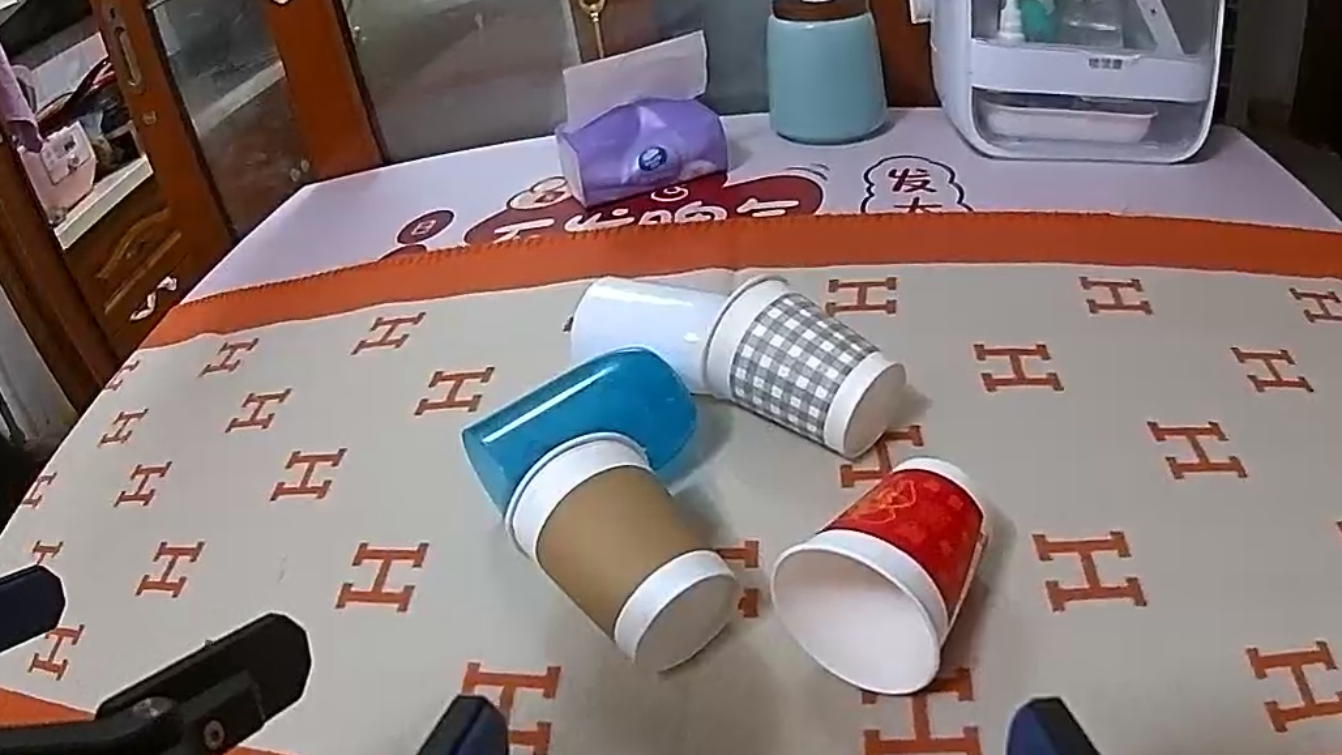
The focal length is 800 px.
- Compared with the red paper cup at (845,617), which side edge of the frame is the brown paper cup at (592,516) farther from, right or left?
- right
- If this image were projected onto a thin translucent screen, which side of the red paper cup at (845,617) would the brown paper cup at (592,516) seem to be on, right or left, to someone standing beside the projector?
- left
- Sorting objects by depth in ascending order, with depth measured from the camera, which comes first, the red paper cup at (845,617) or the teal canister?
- the red paper cup
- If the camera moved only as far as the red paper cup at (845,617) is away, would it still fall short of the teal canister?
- yes
